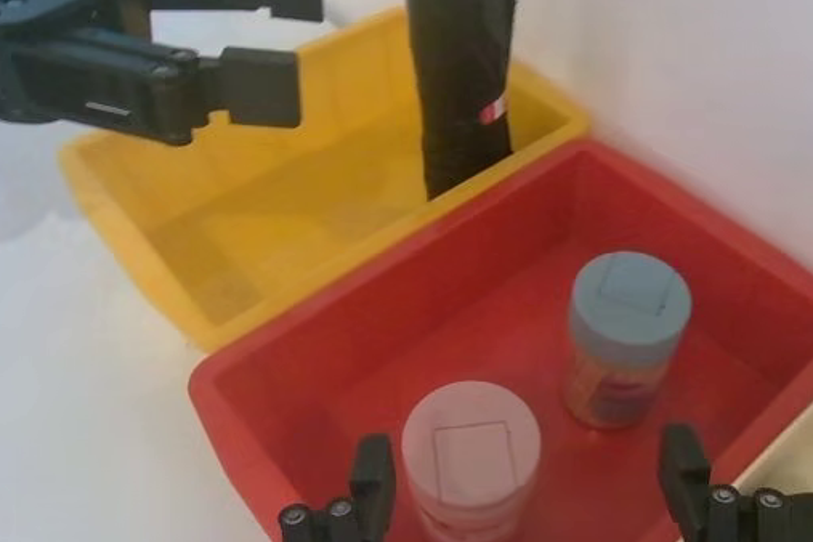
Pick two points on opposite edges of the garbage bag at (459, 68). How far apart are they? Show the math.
Real span ≈ 4.5 cm
Edge pixels: (415, 73), (509, 63)
Apparent span = sqrt((509 - 415)^2 + (73 - 63)^2) = 95 px
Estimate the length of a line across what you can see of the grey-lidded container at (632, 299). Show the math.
Real span ≈ 4.4 cm
Edge pixels: (570, 320), (668, 359)
Apparent span = sqrt((668 - 570)^2 + (359 - 320)^2) = 105 px
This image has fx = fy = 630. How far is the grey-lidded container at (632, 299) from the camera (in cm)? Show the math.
Depth = focal length * real span / apparent span = 630 * 4.4 / 105 = 26.4 cm
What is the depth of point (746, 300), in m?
0.31
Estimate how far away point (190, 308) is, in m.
0.27
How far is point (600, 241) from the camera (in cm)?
36.7
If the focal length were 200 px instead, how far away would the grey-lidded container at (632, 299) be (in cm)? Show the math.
Depth = focal length * real span / apparent span = 200 * 4.4 / 105 = 8.4 cm
